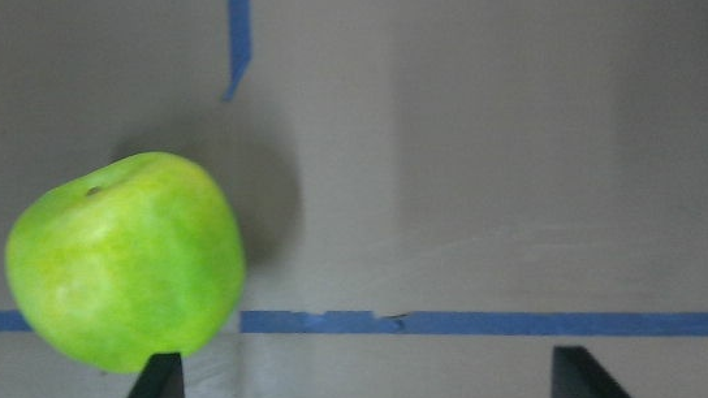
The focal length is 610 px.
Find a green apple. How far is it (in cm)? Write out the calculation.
Pixel: (126, 255)
Endpoints: (23, 313), (235, 222)
Size in pixels = sqrt((235 - 23)^2 + (313 - 222)^2) = 231 px
Actual size ≈ 7.9 cm
Depth = focal length * actual size / size in pixels = 610 * 7.9 / 231 = 20.9 cm
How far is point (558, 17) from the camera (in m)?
0.25
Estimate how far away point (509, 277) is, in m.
0.25
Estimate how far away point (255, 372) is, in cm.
26.7
